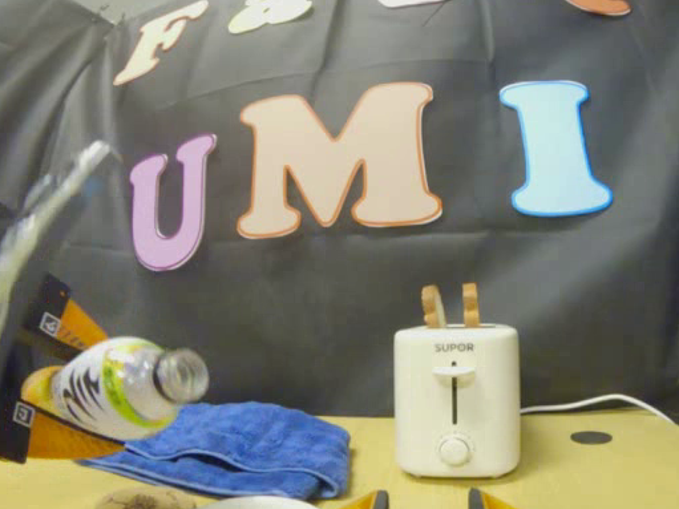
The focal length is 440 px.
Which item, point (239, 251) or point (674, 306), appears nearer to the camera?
point (674, 306)

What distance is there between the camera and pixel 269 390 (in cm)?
76.6

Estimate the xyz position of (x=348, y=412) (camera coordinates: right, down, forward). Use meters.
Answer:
(0.009, 0.318, 0.719)

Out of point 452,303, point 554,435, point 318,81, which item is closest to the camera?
point 554,435

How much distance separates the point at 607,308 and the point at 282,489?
54.8 centimetres

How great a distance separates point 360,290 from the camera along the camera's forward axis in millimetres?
731

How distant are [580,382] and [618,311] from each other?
14.5 cm

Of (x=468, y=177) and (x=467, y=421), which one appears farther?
(x=468, y=177)

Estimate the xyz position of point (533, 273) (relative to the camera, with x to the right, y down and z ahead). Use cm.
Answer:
(30.7, 2.8, 63.1)

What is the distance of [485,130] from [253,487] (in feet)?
2.303

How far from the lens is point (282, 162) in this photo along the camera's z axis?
0.807 m

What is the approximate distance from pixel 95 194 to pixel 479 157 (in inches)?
35.39

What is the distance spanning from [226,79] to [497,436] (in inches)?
37.99

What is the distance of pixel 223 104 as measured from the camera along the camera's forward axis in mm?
889

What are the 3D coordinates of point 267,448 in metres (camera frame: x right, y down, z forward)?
(-0.084, 0.223, 0.402)

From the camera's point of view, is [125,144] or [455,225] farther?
[125,144]

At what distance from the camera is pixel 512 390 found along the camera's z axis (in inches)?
14.21

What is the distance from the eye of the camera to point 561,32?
0.695 m

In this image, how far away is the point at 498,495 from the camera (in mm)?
308

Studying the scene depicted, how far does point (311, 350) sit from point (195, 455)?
0.384 meters

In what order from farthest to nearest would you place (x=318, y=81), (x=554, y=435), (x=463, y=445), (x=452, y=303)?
(x=318, y=81) → (x=452, y=303) → (x=554, y=435) → (x=463, y=445)

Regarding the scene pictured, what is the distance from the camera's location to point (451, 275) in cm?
68.7

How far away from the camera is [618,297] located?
555mm
